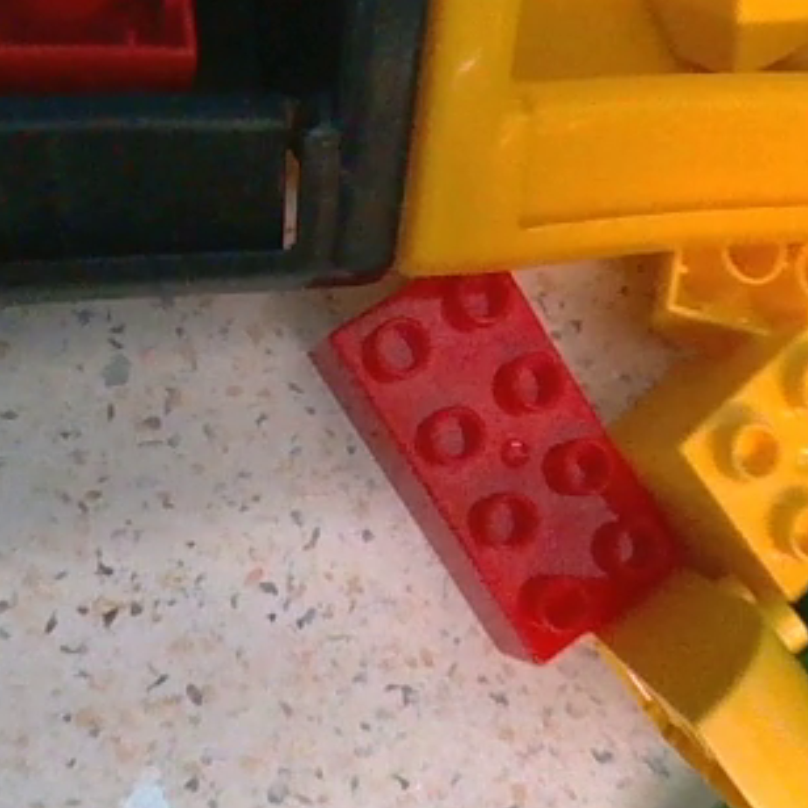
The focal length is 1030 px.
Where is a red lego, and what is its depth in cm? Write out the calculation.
Pixel: (452, 379)
Endpoints: (397, 294), (605, 622)
Span in the image = √((605 - 397)² + (622 - 294)²) = 388 px
Actual span ≈ 6.4 cm
Depth = focal length × actual span / span in the image = 1030 × 6.4 / 388 = 17.0 cm
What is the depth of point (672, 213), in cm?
15.5
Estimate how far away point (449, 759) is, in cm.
18.2
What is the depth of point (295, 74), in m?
0.136
